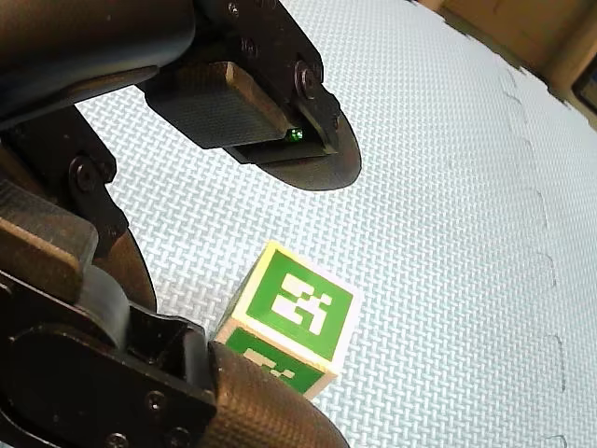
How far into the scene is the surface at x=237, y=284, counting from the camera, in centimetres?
21.3 centimetres

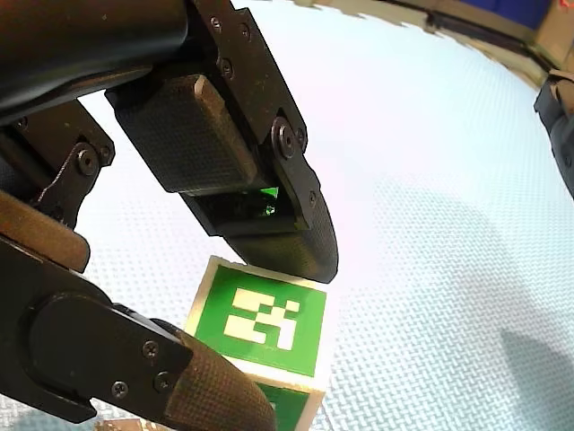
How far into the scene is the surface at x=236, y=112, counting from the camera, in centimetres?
11.3 centimetres

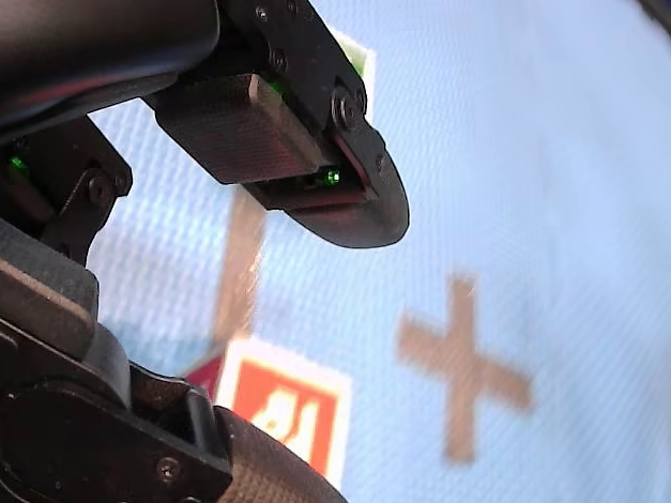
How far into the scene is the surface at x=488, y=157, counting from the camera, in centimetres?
30.3 centimetres

